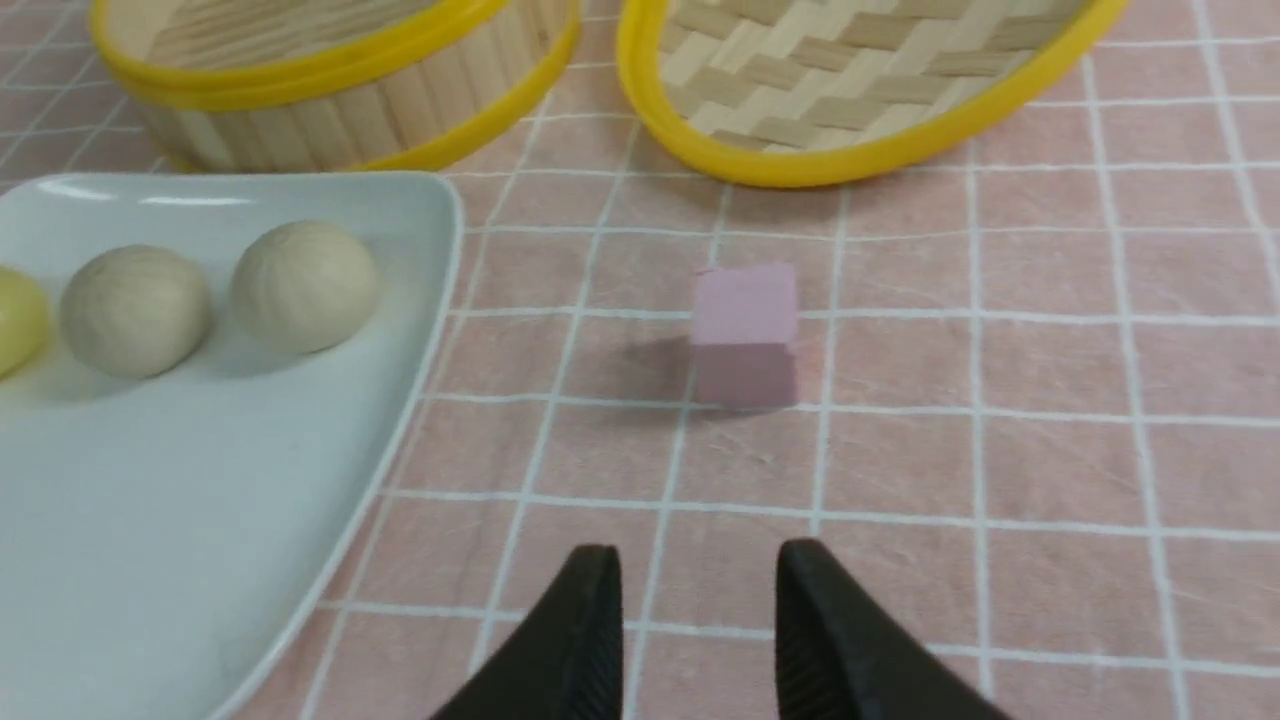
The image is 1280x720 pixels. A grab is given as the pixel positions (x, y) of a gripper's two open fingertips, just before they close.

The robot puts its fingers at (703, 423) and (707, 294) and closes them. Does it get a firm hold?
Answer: Yes

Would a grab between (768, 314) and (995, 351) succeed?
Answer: No

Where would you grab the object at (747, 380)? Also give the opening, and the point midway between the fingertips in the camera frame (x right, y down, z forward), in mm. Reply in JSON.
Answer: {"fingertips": [[670, 351], [833, 351]], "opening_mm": 56, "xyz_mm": [31, -9, 312]}

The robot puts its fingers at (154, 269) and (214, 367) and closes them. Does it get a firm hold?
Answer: Yes

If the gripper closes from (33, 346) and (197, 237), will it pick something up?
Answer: No

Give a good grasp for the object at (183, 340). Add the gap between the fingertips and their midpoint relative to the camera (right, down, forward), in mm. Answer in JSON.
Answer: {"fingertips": [[64, 365], [236, 288]], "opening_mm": 70, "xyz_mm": [-201, -20, 360]}

